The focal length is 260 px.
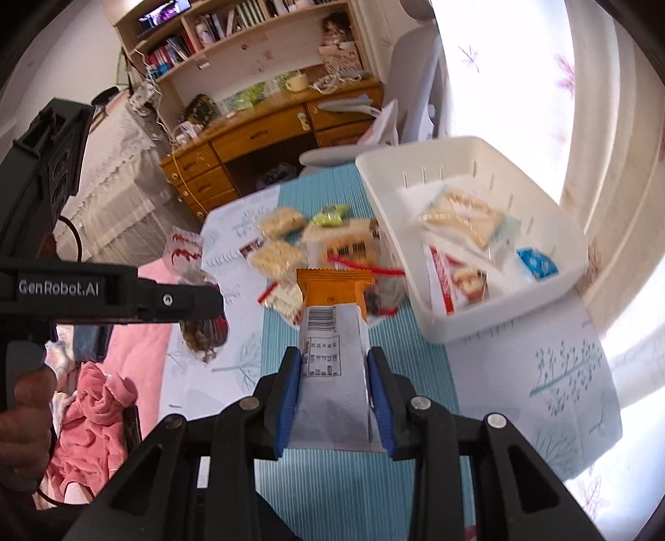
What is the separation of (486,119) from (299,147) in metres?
1.398

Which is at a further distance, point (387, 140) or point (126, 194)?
point (126, 194)

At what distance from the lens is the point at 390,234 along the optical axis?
0.902 feet

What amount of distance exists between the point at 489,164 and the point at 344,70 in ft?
4.059

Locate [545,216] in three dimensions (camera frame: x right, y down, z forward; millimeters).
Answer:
(300, -83, 268)

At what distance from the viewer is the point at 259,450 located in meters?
0.063

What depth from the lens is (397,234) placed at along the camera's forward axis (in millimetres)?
388

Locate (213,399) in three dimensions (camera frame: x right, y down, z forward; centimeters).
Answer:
(-16.5, 17.5, 29.8)

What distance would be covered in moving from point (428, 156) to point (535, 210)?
20.8cm

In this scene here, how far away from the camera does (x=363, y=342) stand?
0.395ft

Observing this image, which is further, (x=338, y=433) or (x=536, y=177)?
(x=536, y=177)

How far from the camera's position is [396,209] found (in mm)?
425

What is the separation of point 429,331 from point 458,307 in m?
0.037

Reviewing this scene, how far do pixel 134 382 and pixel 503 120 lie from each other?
104.6 cm

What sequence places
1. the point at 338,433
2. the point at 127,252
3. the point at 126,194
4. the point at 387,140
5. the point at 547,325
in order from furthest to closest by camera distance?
the point at 127,252
the point at 126,194
the point at 387,140
the point at 547,325
the point at 338,433

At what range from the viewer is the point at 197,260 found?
0.457 ft

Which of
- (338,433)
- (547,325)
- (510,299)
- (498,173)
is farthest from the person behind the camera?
(498,173)

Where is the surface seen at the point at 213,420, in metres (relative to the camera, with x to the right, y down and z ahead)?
(-0.041, 0.051, 0.071)

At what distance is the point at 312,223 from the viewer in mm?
419

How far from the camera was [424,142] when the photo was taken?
0.388 meters

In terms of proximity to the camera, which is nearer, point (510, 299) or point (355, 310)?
point (355, 310)

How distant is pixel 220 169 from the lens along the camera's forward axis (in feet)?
3.919

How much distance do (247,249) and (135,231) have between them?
4.561 ft
